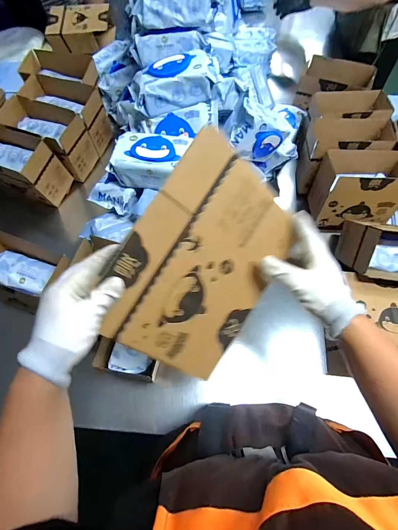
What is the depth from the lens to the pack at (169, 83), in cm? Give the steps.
Opposite edges: (131, 96), (219, 69)
True size across the line of sight: about 21.1 cm
Size in pixels = sqrt((219 - 131)^2 + (96 - 69)^2) = 92 px
Focal length: about 290 px
Depth = focal length * true size / size in pixels = 290 * 21.1 / 92 = 66.5 cm
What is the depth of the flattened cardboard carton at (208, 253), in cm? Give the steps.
Opposite edges: (226, 138), (100, 335)
True size across the line of sight: about 31.4 cm
Size in pixels = sqrt((226 - 100)^2 + (335 - 138)^2) = 234 px
Depth = focal length * true size / size in pixels = 290 * 31.4 / 234 = 38.9 cm
